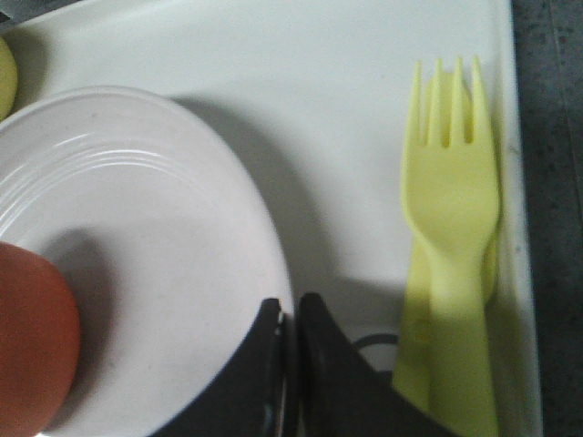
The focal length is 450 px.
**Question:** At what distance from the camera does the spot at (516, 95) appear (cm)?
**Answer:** 12.1 centimeters

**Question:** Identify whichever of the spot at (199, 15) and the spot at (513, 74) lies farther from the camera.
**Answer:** the spot at (199, 15)

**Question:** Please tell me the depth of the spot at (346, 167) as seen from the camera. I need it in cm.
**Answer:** 14.8 centimeters

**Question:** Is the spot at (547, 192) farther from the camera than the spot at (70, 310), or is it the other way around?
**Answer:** the spot at (70, 310)

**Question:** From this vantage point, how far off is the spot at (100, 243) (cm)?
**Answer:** 17.4 centimeters

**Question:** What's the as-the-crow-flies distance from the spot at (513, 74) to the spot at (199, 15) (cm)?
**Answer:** 13.7 centimeters

